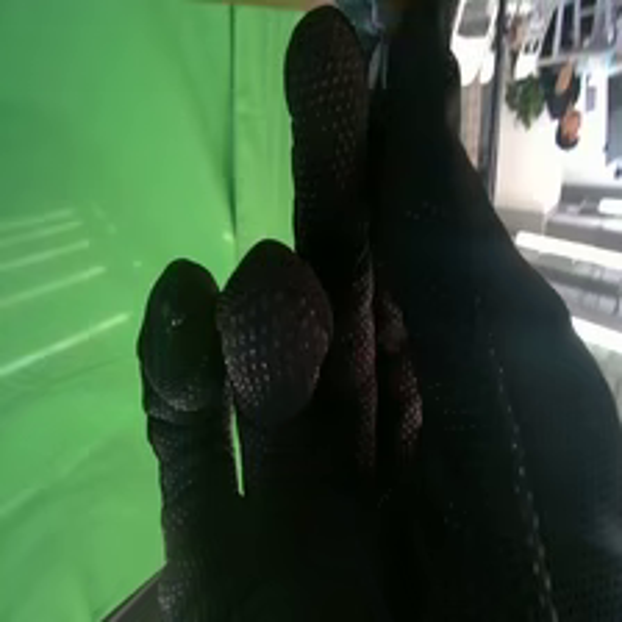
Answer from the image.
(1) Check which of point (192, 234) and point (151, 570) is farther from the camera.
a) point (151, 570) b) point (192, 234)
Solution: a) point (151, 570)
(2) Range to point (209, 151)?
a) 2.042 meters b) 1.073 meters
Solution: b) 1.073 meters
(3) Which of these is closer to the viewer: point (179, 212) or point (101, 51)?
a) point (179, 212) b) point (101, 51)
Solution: b) point (101, 51)
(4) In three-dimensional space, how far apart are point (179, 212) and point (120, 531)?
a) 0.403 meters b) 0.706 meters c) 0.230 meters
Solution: b) 0.706 meters
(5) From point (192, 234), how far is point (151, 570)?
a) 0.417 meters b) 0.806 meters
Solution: b) 0.806 meters
